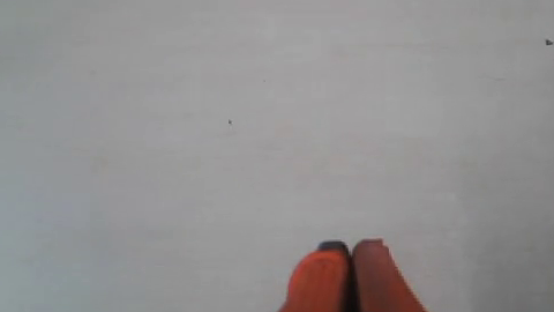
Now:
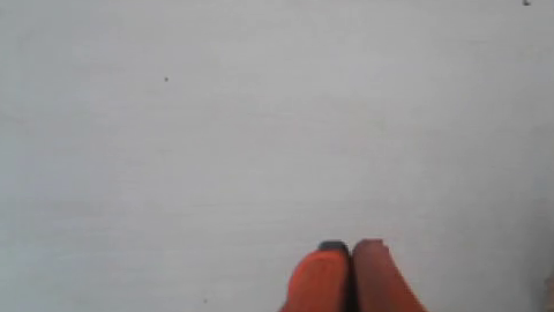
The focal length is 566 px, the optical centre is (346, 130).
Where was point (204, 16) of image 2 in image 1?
[263, 59]
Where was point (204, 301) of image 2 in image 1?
[266, 311]
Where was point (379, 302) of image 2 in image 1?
on the gripper
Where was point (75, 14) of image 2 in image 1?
[155, 62]
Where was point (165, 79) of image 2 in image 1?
[230, 115]
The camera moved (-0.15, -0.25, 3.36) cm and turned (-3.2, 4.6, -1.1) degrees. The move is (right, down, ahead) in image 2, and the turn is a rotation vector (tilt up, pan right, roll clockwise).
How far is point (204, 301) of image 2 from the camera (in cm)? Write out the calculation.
Match in image 1: (266, 311)
Lens distortion: small
With the camera's turn undone = (266, 311) rotated by (3.2, -4.6, 1.1) degrees = (218, 277)
Shift in y = 277 - 301 = -24 px
Pixels from centre = 277 - 130 = 147 px
Depth = (focal length · move down - pixels from centre · move ahead) / shift = (566 · (-0.25) - 147 · 3.36) / (-24) = (-141.5 - 493.92) / (-24) = -635.42 / (-24) = 26.5 cm
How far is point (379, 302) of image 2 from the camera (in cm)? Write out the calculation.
Match in image 1: it moves with the camera, so can't triangulate
Depth by eye ≈ 9.0 cm
